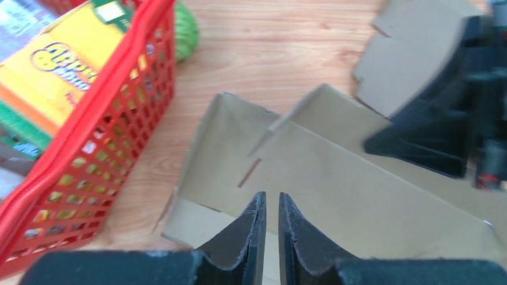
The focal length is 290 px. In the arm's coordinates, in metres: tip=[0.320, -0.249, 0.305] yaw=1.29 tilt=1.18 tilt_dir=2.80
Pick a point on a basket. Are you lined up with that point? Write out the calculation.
Basket: at (48, 219)
Where the gripper would land if lowered straight down: (238, 231)
Error right in the picture ≈ -0.168 m
Error up in the picture ≈ -0.005 m (measured in the arm's xy plane; from this camera angle, the point appears above the landing spot)
Picture right, in the arm's axes = (cos(yaw), sin(yaw)) = (cos(1.29), sin(1.29)) = (0.277, 0.961)
Picture up, in the arm's axes = (-sin(yaw), cos(yaw)) = (-0.961, 0.277)
Move = error right × picture right + error up × picture up = -0.168 × (0.277, 0.961) + (-0.005) × (-0.961, 0.277) = (-0.042, -0.163) m
New position = tip + move = (0.320, -0.249) + (-0.042, -0.163) = (0.278, -0.412) m
Length of the move = √((-0.042)² + (-0.163)²) = 0.168 m
Lined up (within 0.02 m)? 0.168 ≥ 0.02, so no
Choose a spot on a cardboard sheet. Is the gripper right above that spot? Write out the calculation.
Cardboard sheet: at (394, 212)
Where the gripper would land if lowered straight down: (238, 231)
Error right in the picture ≈ 0.162 m
Error up in the picture ≈ 0.016 m
Picture right, in the arm's axes = (cos(yaw), sin(yaw)) = (cos(1.29), sin(1.29)) = (0.277, 0.961)
Picture up, in the arm's axes = (-sin(yaw), cos(yaw)) = (-0.961, 0.277)
Move = error right × picture right + error up × picture up = 0.162 × (0.277, 0.961) + 0.016 × (-0.961, 0.277) = (0.029, 0.160) m
New position = tip + move = (0.320, -0.249) + (0.029, 0.160) = (0.349, -0.089) m
Length of the move = √(0.029² + 0.160²) = 0.163 m
Lined up (within 0.02 m)? 0.163 ≥ 0.02, so no
